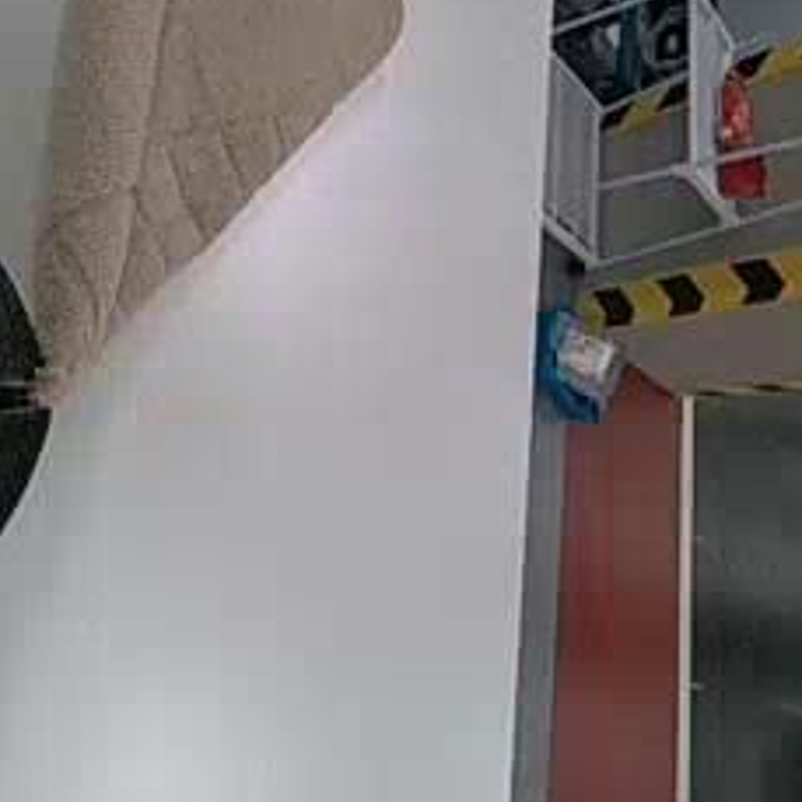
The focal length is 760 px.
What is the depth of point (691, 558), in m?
2.717
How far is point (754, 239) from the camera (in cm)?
195.1
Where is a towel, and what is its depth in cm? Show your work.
Position in the image: (197, 134)
Edges: (63, 26), (247, 198)
Size in the image = √((247 − 63)² + (198 − 26)²) = 252 px
True size ≈ 9.8 cm
Distance from the camera = focal length × true size ÷ size in the image = 760 × 9.8 ÷ 252 = 29.6 cm
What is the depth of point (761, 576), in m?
3.237
